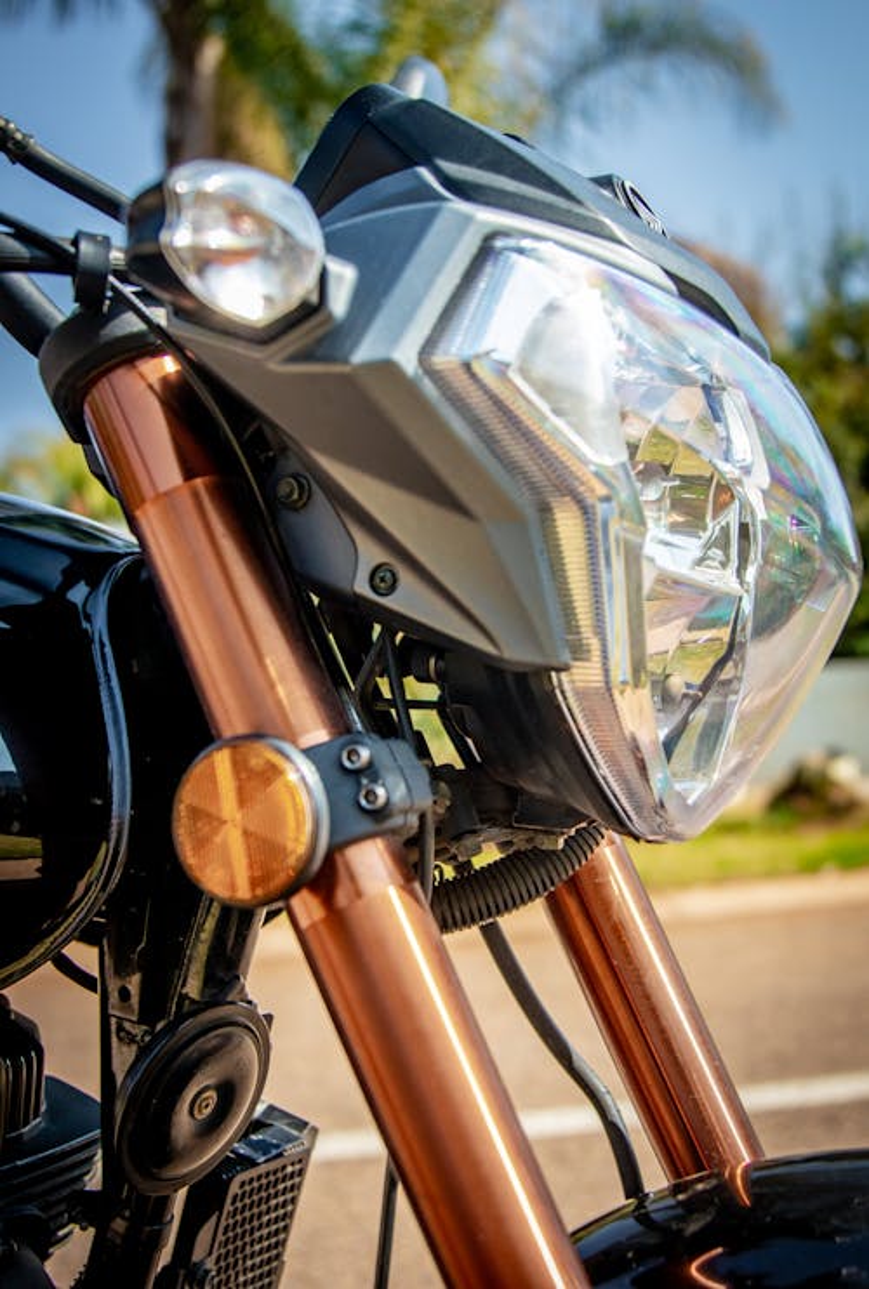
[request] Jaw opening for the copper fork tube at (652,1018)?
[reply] It's about 0.04 meters across.
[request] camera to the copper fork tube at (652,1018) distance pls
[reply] It's 0.90 meters away.
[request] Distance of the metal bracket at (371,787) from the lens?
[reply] The depth is 0.67 meters.
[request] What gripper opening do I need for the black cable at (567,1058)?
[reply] It's about 0.01 meters across.
